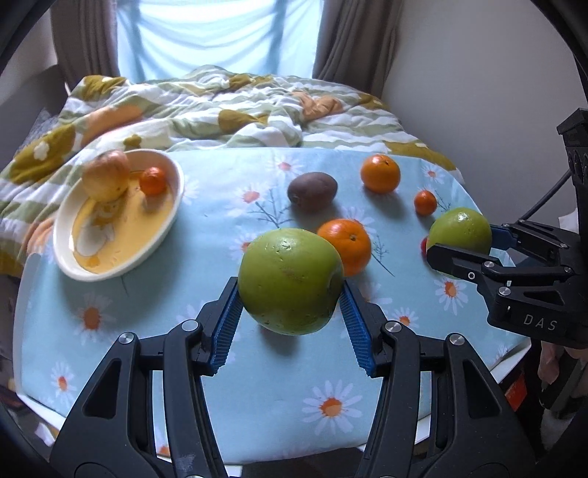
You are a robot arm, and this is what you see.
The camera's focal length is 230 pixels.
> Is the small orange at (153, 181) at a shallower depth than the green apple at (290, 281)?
No.
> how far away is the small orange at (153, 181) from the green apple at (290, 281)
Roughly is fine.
Approximately 23 cm.
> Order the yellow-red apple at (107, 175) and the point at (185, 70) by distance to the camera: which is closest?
The yellow-red apple at (107, 175).
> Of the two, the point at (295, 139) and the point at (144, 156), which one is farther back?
The point at (295, 139).
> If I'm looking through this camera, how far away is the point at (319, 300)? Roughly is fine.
Approximately 9 cm.
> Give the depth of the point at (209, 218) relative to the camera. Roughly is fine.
Approximately 25 cm.
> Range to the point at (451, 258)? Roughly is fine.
Approximately 12 cm.
